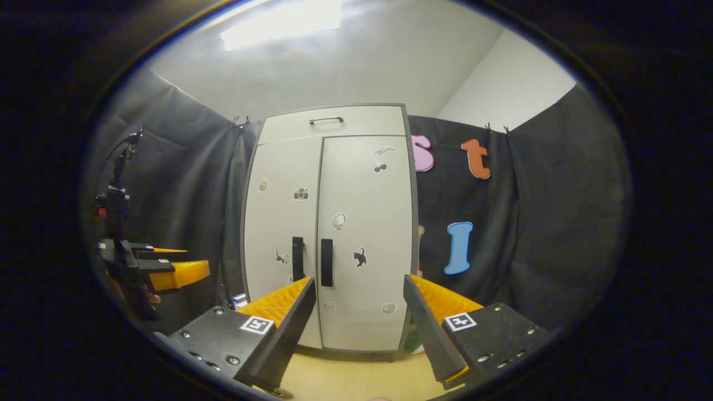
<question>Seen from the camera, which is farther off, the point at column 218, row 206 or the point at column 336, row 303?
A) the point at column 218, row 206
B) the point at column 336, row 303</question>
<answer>A</answer>
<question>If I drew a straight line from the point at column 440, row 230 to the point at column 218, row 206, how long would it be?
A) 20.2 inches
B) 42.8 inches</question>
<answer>B</answer>
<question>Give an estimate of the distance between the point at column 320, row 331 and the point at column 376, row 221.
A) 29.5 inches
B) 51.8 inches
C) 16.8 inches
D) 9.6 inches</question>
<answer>C</answer>
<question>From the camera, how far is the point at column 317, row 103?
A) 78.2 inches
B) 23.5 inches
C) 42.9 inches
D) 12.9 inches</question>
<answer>A</answer>
